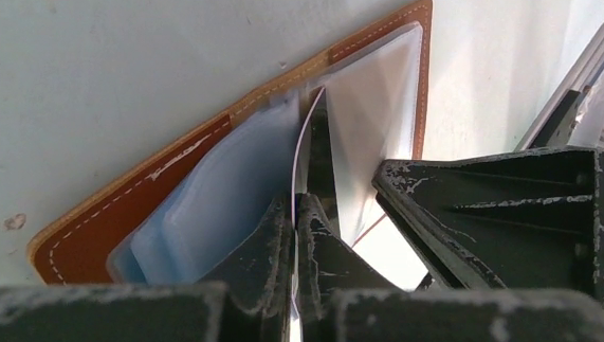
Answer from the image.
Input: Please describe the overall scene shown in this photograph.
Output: A brown, stitched wallet lies open on a pale surface, with its translucent plastic sleeves spread apart. Black gripper parts reach in from the bottom and right of the view, and a thin sleeve or card stands upright between the dark fingers at the centre.
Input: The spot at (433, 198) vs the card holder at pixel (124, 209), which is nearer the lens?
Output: The card holder at pixel (124, 209)
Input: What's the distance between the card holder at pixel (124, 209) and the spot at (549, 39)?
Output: 32.8 centimetres
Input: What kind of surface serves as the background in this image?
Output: The background is a pale, whitish-grey surface with a few small marks and chips.
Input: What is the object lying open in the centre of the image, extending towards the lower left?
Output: A brown wallet with clear plastic sleeves
